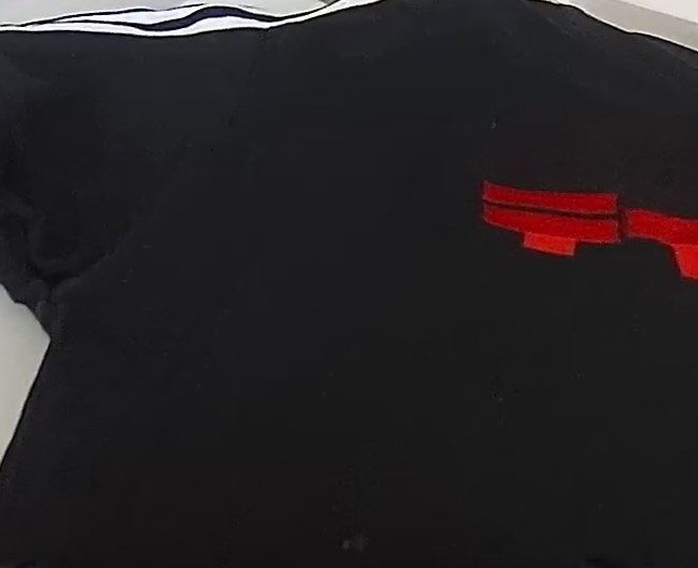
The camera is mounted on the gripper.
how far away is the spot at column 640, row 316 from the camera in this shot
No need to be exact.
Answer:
around 20 cm
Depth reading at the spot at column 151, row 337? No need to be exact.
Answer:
around 19 cm
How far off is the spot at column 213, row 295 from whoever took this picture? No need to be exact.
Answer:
around 20 cm
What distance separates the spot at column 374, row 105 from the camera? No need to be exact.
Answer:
around 26 cm
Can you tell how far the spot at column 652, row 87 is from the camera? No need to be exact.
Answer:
around 29 cm
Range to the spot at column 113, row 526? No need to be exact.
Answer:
around 16 cm
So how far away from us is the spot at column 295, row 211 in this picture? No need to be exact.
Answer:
around 22 cm
